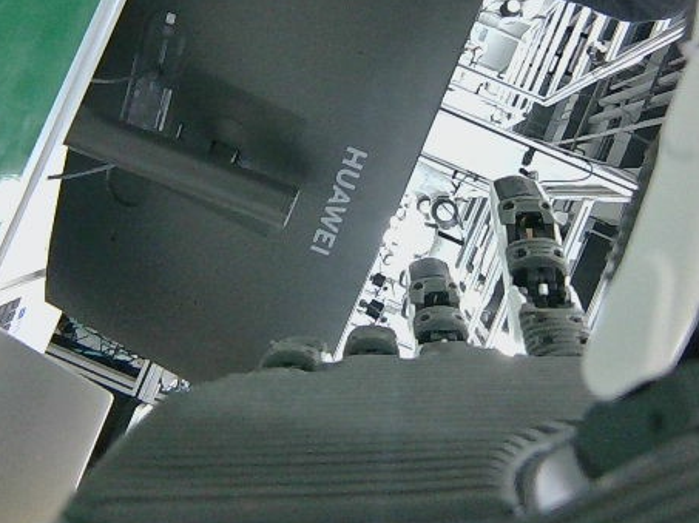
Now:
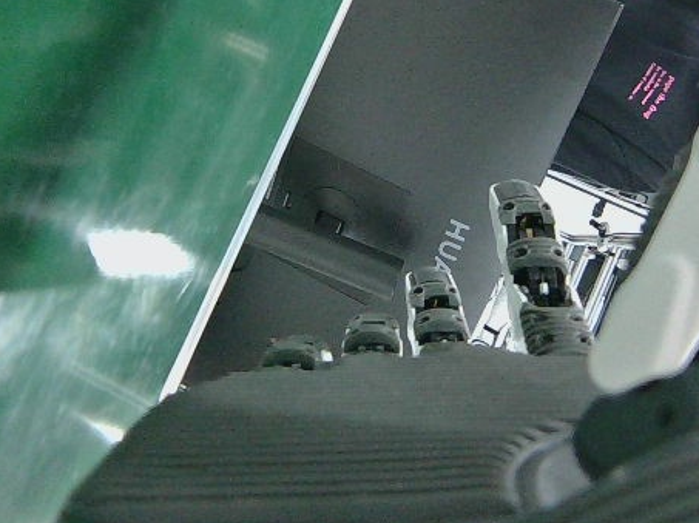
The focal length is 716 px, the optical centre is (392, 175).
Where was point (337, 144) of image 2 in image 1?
[228, 71]
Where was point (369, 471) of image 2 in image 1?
on the gripper
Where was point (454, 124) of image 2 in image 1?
[348, 48]
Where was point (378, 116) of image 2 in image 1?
[270, 41]
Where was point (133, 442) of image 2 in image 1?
on the gripper
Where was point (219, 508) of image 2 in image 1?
on the gripper
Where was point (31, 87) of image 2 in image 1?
out of view
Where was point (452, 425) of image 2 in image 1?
on the gripper
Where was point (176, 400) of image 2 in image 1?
on the gripper
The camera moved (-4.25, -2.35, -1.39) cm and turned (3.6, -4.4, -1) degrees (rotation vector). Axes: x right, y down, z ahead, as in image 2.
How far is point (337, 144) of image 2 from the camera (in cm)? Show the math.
In image 1: (228, 71)
Lens distortion: small
Corrected for the turn = (228, 71) rotated by (-3.6, 4.4, 1) degrees = (287, 115)
Parallax in x = 287 − 337 = -50 px
Pixels from centre = 287 − 392 = -105 px
Depth = (focal length × move right − pixels from centre × move ahead) ÷ parallax = (716 × (-4.25) − (-105) × (-1.39)) ÷ (-50) = (-3043 − 145.95) ÷ (-50) = -3188.95 ÷ (-50) = 63.8 cm
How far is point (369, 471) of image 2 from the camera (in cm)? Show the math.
In image 1: it moves with the camera, so can't triangulate
Estimated depth ≈ 7.4 cm
